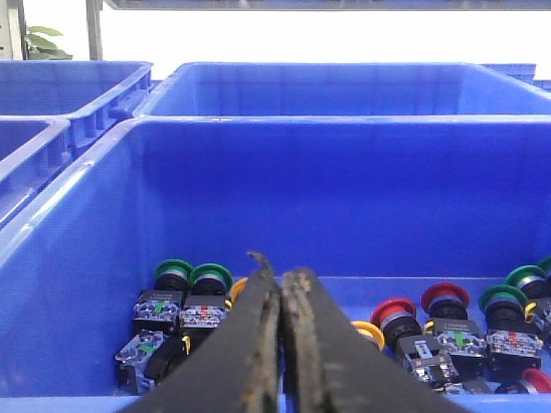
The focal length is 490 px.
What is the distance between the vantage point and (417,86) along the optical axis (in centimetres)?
72.8

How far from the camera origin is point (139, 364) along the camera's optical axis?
344 millimetres

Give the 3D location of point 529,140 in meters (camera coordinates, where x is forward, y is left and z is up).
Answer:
(0.426, -0.219, 0.057)

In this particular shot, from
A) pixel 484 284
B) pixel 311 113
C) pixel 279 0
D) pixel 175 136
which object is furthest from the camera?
pixel 279 0

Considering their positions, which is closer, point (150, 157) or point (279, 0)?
point (150, 157)

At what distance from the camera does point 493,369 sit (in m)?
0.364

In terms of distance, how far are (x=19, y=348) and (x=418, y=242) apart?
0.345 metres

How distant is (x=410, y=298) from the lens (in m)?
0.454

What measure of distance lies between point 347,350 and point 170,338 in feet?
1.015

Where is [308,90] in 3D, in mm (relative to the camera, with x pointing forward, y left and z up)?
(727, -49, 172)

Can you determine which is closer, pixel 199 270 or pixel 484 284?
pixel 199 270

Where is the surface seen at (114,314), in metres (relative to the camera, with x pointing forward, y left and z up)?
(0.357, 0.115, -0.077)

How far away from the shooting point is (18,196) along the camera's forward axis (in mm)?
327

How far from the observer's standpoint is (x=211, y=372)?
0.237 feet

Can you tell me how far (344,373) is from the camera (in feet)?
0.231

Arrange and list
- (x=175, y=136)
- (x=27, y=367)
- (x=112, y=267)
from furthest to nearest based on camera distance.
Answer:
1. (x=175, y=136)
2. (x=112, y=267)
3. (x=27, y=367)

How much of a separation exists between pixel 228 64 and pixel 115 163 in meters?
0.392

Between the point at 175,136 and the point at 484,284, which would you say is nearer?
the point at 175,136

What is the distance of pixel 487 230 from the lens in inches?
18.14

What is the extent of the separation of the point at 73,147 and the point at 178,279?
6.06 inches

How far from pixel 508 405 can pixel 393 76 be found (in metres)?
0.647

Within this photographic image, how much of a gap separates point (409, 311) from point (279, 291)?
312 mm

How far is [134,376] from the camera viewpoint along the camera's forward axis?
1.138 feet
